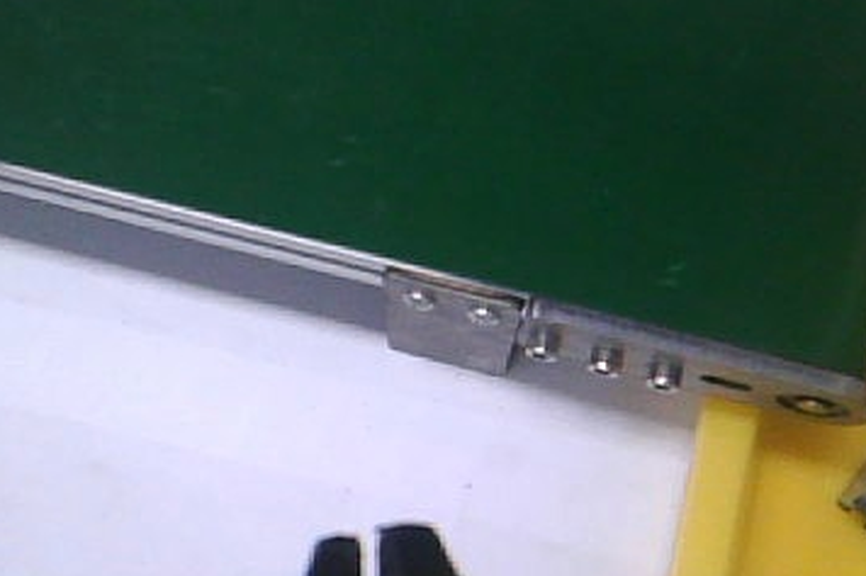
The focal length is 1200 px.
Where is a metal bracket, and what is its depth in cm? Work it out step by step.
Location: (453, 322)
Edge pixels: (388, 306), (513, 337)
Size in pixels = sqrt((513 - 388)^2 + (337 - 306)^2) = 129 px
Actual size ≈ 3.2 cm
Depth = focal length * actual size / size in pixels = 1200 * 3.2 / 129 = 29.8 cm
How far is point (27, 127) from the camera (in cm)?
29.0
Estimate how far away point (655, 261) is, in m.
0.275
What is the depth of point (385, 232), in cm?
28.0
